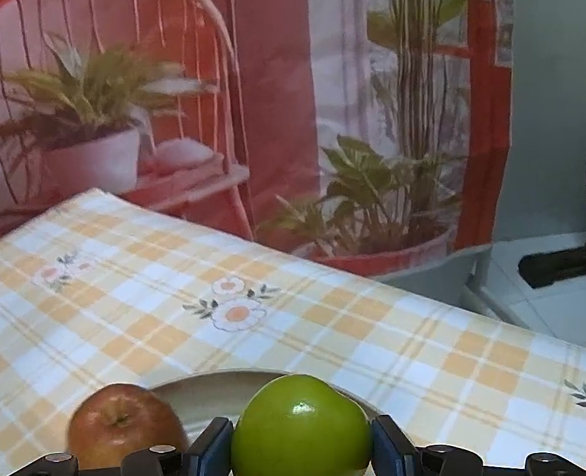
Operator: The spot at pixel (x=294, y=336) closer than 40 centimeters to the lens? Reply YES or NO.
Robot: YES
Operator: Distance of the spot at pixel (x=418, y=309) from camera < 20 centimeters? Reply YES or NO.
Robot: NO
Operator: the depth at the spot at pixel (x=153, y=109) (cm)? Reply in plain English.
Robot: The spot at pixel (x=153, y=109) has a depth from the camera of 62 centimeters.
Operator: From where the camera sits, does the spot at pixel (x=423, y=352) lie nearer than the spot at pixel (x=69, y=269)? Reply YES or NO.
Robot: YES
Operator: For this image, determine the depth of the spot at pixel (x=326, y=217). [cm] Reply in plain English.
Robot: Relative to the camera, the spot at pixel (x=326, y=217) sits at a depth of 79 centimeters.
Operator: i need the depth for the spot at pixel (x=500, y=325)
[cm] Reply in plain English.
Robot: The spot at pixel (x=500, y=325) has a depth from the camera of 32 centimeters.
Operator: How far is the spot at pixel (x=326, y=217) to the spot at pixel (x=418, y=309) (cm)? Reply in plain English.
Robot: Going straight from the spot at pixel (x=326, y=217) to the spot at pixel (x=418, y=309) covers 47 centimeters.
